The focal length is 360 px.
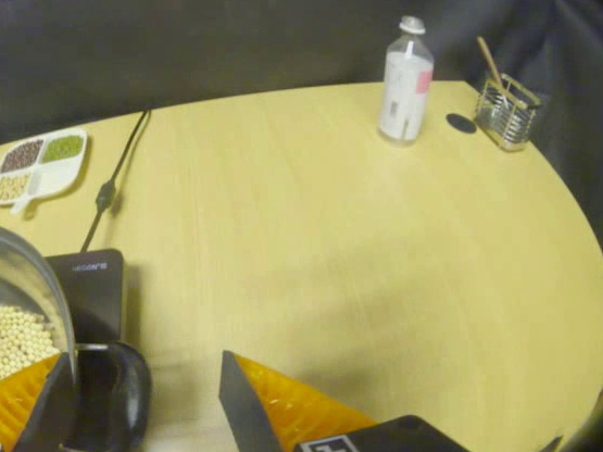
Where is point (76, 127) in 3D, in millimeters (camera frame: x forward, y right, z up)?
(464, -356, 191)

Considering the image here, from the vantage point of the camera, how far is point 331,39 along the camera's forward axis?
0.489m

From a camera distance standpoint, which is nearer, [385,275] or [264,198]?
[385,275]

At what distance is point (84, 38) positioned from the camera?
0.348 metres

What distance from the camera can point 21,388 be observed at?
8.2 centimetres

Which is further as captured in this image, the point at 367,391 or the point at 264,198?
the point at 264,198

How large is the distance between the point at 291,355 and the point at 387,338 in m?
0.090

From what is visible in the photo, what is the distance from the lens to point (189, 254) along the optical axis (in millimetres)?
340

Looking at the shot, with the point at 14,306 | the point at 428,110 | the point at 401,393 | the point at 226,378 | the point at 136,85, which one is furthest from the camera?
the point at 428,110

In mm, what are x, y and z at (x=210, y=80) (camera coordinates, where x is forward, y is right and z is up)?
(494, -126, 259)

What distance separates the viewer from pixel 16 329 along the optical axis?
0.186 meters

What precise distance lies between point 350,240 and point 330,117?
0.785ft

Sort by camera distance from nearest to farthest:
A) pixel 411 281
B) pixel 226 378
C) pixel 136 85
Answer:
1. pixel 226 378
2. pixel 411 281
3. pixel 136 85

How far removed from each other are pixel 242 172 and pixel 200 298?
0.189m

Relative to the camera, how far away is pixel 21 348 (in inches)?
7.02

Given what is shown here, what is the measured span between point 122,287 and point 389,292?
0.808 feet

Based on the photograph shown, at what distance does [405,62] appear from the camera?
374 mm

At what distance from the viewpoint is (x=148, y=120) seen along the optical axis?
486mm

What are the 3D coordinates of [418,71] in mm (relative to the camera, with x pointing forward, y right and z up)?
(376, 166, 200)

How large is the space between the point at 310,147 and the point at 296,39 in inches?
7.92

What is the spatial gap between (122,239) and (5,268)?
157 millimetres

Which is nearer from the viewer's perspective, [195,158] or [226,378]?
[226,378]

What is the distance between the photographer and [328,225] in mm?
378
